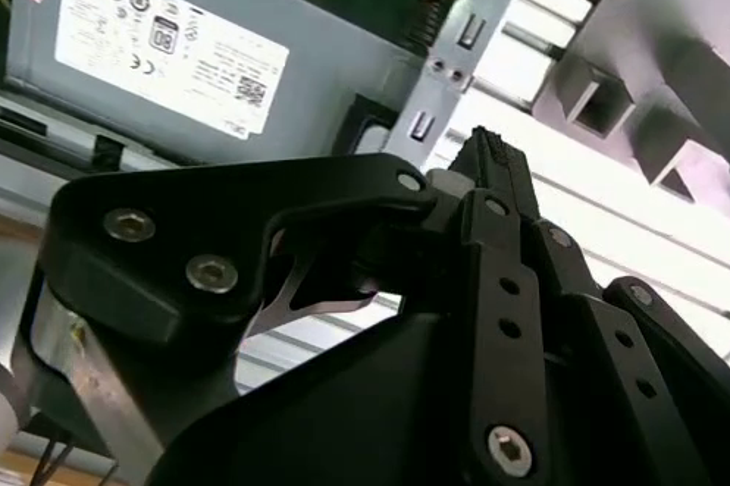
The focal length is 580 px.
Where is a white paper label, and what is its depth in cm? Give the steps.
Location: (134, 37)
Opposite edges: (60, 3), (272, 96)
Apparent size = √((272 - 60)² + (96 - 3)²) = 232 px
True size ≈ 7.8 cm
Depth = focal length · true size / apparent size = 580 · 7.8 / 232 = 19.5 cm
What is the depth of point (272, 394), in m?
0.068
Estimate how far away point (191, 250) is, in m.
0.079
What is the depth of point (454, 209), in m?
0.126
